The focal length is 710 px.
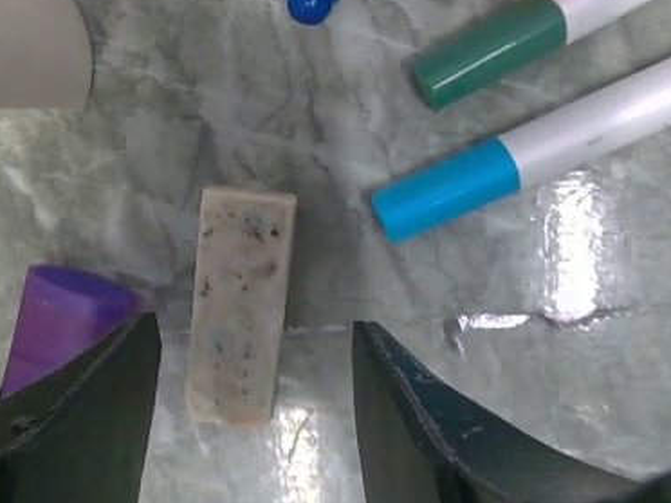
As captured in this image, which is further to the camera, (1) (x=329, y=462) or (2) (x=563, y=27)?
(1) (x=329, y=462)

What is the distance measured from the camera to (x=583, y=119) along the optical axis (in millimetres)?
150

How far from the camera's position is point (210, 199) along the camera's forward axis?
0.15m

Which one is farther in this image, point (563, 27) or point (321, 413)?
point (321, 413)

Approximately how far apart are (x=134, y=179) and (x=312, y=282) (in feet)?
0.16

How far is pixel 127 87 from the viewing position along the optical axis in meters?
0.16

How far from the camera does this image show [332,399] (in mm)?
173

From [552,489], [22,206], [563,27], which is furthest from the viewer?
[22,206]

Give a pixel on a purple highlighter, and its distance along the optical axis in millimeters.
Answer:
(64, 329), 153 millimeters

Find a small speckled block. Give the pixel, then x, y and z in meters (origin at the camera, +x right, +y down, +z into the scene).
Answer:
(244,303), at (-0.020, 0.012, 0.156)

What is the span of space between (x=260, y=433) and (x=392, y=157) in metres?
0.07

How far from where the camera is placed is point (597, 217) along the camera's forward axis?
0.16m

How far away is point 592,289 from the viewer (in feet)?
0.54

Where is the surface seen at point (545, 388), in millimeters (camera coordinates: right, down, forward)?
(49, 32, 171)

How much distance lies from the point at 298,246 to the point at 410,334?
0.03 metres

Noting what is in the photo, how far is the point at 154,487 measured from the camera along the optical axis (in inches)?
7.03

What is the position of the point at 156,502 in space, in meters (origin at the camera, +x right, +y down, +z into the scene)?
(-0.047, 0.065, 0.179)

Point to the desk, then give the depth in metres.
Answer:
(574, 357), 0.169 metres

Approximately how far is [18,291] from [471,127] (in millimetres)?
115

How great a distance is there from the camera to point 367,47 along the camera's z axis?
15.6 centimetres
